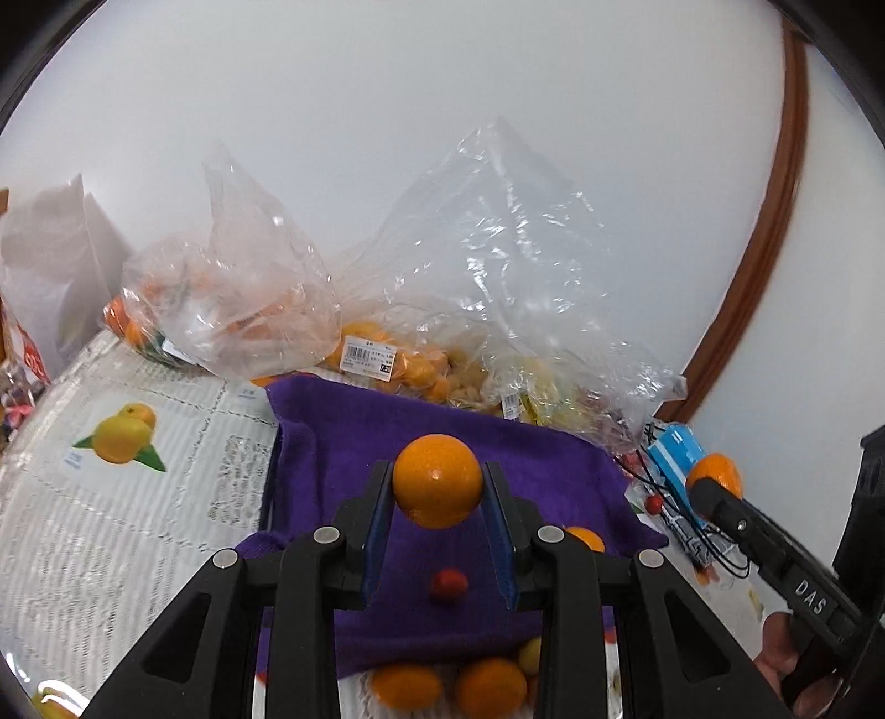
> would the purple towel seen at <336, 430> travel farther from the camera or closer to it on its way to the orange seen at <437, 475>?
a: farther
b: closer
b
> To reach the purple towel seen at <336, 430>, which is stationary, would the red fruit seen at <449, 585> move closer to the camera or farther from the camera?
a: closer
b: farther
b
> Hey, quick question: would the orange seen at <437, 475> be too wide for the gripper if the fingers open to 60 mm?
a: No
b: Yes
a
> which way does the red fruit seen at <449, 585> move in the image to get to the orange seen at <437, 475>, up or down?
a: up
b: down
a
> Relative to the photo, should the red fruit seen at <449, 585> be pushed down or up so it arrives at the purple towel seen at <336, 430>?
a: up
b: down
a
